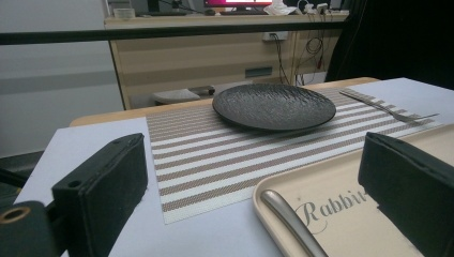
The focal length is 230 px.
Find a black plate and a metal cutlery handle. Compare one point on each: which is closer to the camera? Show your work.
Black plate: pixel (262, 106), depth ≈ 42.0 cm
Metal cutlery handle: pixel (271, 198), depth ≈ 22.2 cm
Depths: 22.2 < 42.0
Closer: metal cutlery handle
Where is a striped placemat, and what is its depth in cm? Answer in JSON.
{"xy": [214, 157], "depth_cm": 29.6}
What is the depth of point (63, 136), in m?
0.347
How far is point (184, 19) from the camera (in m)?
1.212
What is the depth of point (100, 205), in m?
0.060
